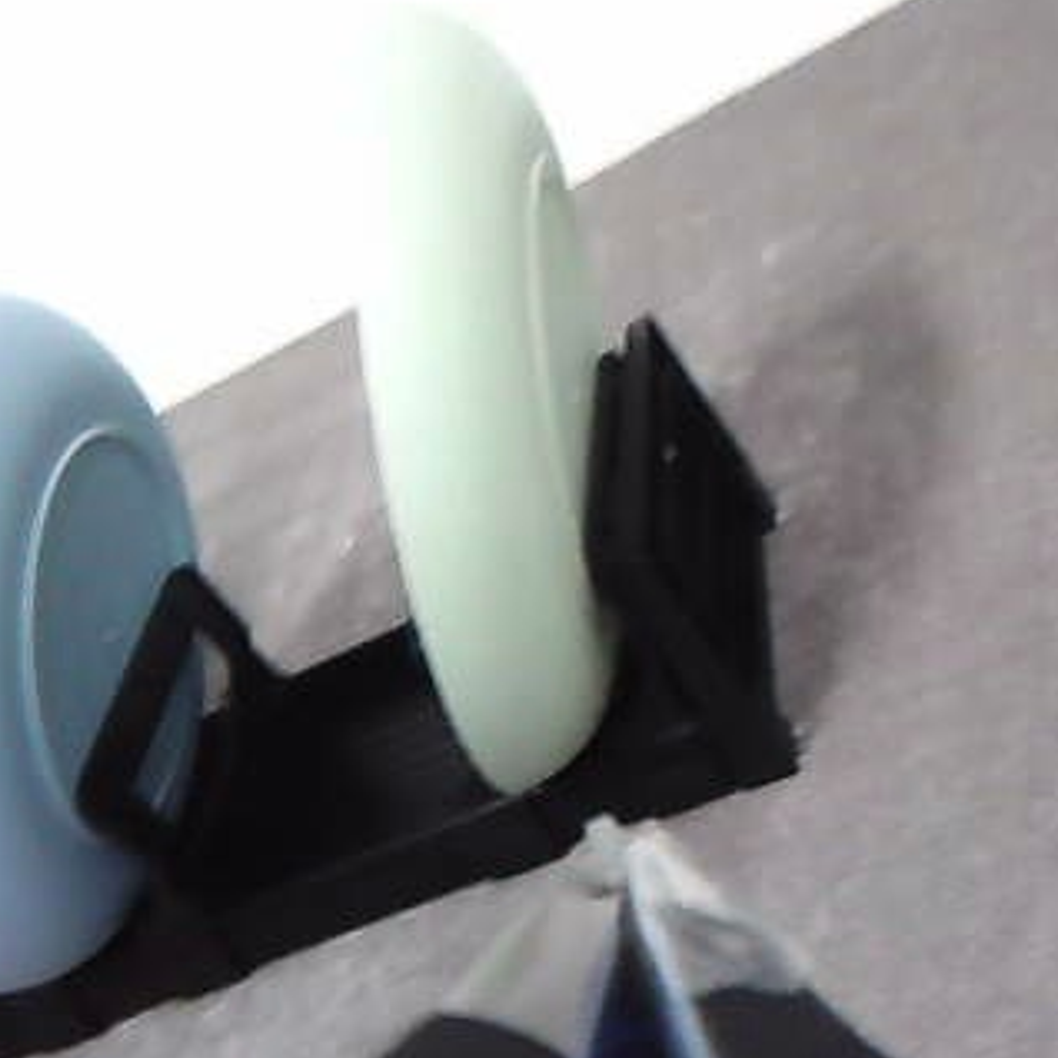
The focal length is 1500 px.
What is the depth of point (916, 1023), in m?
0.31
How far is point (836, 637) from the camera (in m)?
0.41
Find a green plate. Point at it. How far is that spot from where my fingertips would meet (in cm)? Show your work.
Where the fingertips would meet: at (627, 873), depth ≈ 13.4 cm
Green plate: at (494, 390), depth ≈ 30.3 cm
Ahead = object depth − fingertip depth = 30.3 − 13.4 = 16.9 cm
Right of the fingertips ≈ -2.7 cm
Down from the fingertips ≈ -6.5 cm
Straight-line distance = √(ahead² + right² + down²) = √(16.9² + (-2.7)² + (-6.5)²) = 18.3 cm
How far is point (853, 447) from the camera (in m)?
0.47
